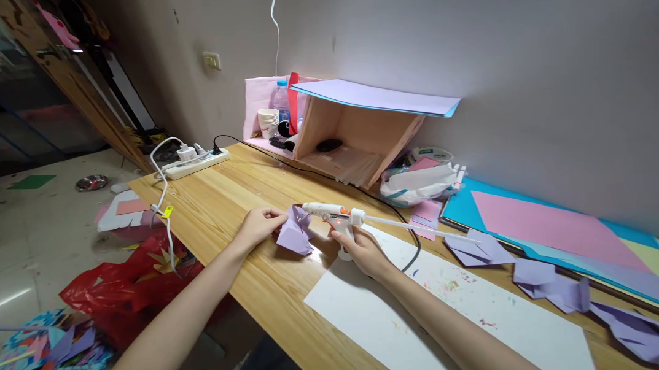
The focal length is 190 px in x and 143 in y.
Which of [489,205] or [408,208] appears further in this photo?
[489,205]

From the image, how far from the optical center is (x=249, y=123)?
22.51 inches

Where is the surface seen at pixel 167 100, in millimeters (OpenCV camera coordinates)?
(-1157, -821, 1113)

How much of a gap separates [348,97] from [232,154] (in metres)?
0.387

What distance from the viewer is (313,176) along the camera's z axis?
1.727 feet

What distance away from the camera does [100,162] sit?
1218 mm

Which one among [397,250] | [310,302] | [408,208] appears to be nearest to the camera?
[310,302]

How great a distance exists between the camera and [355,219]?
1.032ft

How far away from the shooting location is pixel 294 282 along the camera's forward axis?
311mm

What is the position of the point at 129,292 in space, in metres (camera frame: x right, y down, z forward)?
(-0.623, 0.461, 0.503)

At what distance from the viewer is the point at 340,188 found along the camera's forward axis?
1.675 feet

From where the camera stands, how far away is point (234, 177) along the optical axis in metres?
0.467

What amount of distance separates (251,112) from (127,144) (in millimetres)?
1067

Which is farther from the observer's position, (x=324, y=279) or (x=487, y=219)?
(x=487, y=219)

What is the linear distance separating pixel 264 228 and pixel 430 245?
1.018ft

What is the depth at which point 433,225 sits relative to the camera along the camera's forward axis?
0.468m

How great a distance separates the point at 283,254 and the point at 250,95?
54.2 cm

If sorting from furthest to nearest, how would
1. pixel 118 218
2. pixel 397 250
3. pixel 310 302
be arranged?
pixel 118 218 > pixel 397 250 > pixel 310 302

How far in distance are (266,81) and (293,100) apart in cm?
10.4

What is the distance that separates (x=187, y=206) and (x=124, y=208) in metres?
0.751

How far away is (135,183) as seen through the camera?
377mm

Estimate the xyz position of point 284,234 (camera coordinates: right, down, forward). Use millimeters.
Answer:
(-74, 106, 311)

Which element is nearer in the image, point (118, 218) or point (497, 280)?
point (497, 280)
